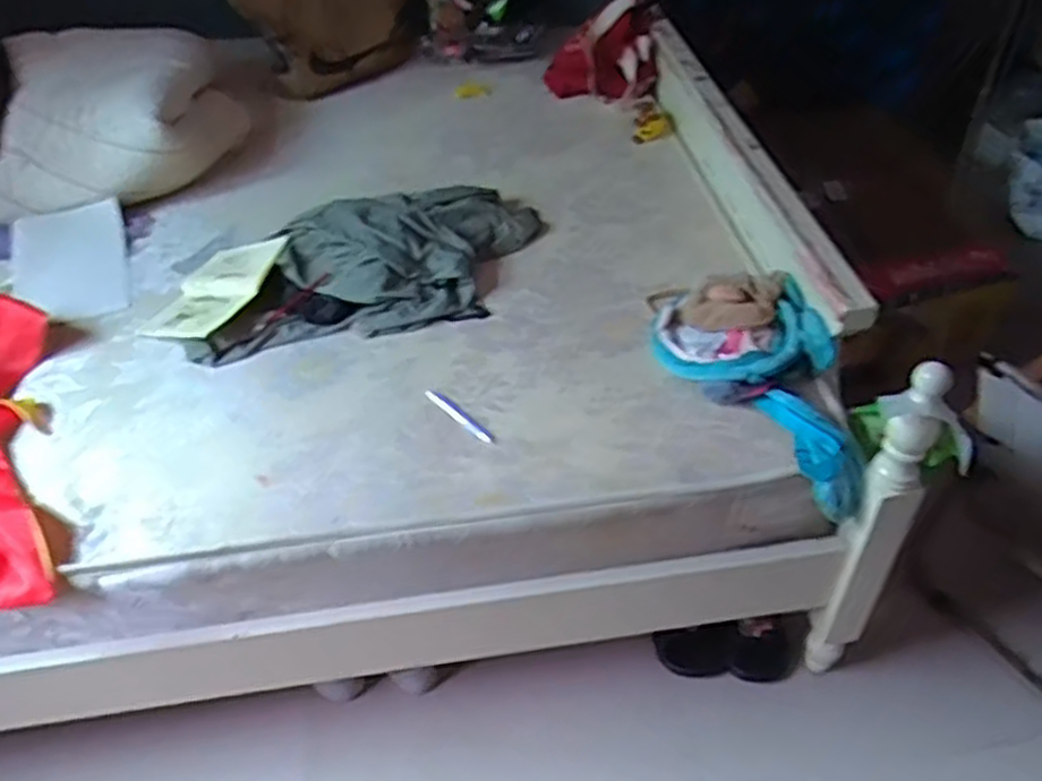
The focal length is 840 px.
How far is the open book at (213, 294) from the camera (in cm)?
142.3
